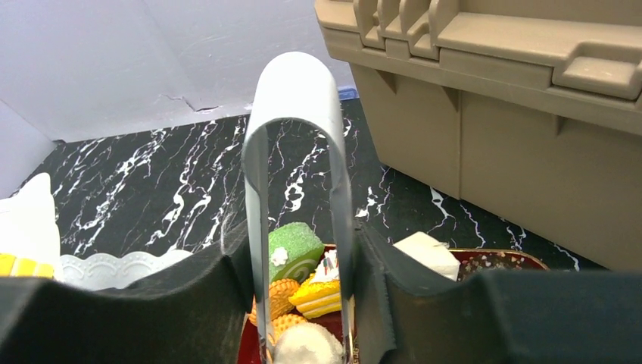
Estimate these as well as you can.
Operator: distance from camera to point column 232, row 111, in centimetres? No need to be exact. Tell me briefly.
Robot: The distance between the lens and point column 232, row 111 is 56 cm.
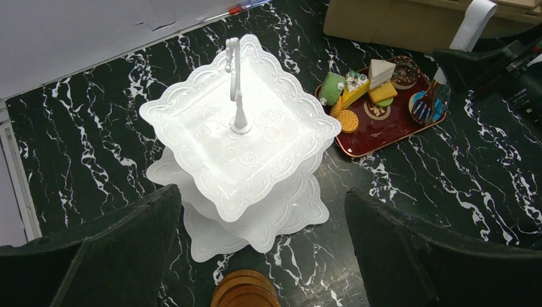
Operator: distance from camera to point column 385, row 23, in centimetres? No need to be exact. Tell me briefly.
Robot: The distance between the lens and point column 385, row 23 is 55 cm.
